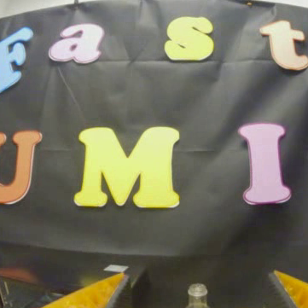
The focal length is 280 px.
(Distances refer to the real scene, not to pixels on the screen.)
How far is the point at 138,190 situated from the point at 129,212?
9.1 cm

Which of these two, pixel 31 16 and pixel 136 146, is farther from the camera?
pixel 31 16

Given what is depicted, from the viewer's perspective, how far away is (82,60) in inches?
40.10

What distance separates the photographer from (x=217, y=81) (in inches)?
37.29

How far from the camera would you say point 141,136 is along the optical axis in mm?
929

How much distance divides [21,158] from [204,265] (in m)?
0.776

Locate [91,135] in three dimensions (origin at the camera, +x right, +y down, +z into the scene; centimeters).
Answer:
(-22.4, -7.6, 95.2)

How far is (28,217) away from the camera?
89.3 centimetres

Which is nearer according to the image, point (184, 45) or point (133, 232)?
point (133, 232)

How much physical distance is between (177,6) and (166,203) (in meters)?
0.940

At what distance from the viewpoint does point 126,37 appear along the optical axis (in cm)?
103.3

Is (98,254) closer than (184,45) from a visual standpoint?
Yes

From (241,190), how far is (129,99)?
52.9 centimetres

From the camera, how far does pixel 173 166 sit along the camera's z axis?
0.889 metres

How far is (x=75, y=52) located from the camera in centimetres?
102.8

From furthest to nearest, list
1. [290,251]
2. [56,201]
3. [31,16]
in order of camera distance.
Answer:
[31,16] > [56,201] > [290,251]

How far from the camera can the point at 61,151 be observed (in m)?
0.943

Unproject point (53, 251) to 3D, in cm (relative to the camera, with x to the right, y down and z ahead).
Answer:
(-36.3, 37.3, 85.9)

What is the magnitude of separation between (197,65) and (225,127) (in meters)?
0.295

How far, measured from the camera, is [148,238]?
84.6cm

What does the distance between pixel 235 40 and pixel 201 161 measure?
581 mm

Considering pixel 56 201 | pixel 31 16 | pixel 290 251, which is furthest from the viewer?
pixel 31 16

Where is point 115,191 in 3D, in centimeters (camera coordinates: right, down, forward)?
(-12.9, 13.9, 89.5)
